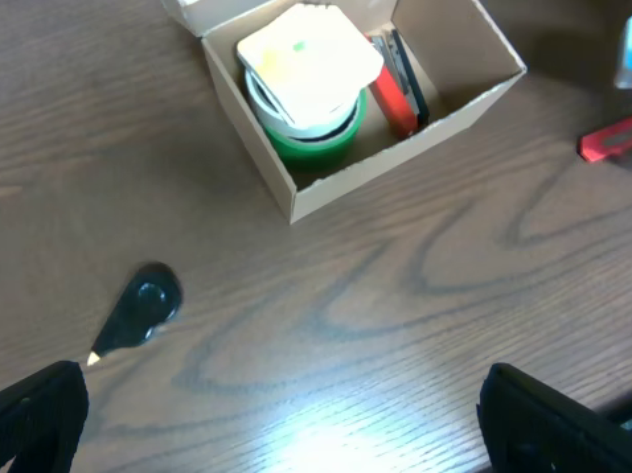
(1) What left-right shift would put the TCP in line with the box seen at <468, 65>?
(A) right 15.4cm (B) left 15.4cm
Solution: A
(2) Before approaching the tape roll seen at <269, 116>, how far must I move horizontally and vertically to be lined up?
Solution: Left 0.7cm and up 1.2cm
(3) Is the small yellow spiral notepad positioned to the left or right of the gripper in this frame?
(A) left (B) right
Solution: B
(4) Estimate depth: the small yellow spiral notepad.
(A) 30.5cm (B) 16.4cm
Solution: A
(5) How far must the jaws travel forward to reach the level of the tape roll seen at <269, 116>?
(A) 11.9cm (B) 24.9cm
Solution: B
(6) How far is it, along the gripper's heading, from the fingertips to the box seen at <468, 65>?
(A) 20.3cm (B) 30.2cm
Solution: B
